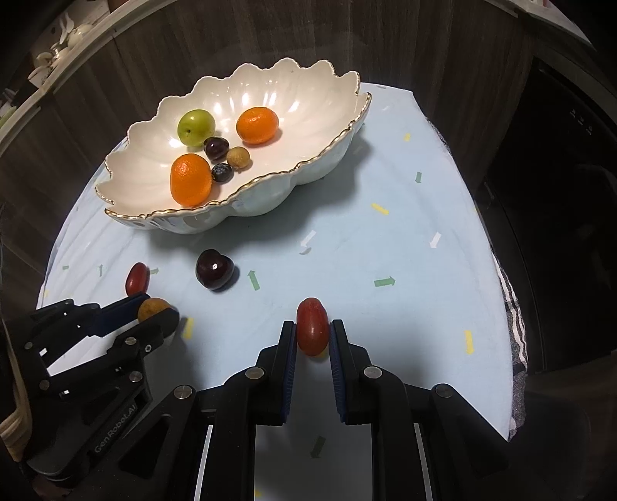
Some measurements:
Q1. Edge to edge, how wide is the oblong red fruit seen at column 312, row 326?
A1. Approx. 1.6cm.

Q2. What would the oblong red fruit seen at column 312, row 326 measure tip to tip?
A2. Approx. 3.2cm.

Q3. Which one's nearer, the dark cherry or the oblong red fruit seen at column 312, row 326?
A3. The oblong red fruit.

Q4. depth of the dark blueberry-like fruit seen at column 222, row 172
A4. Approx. 20.1cm.

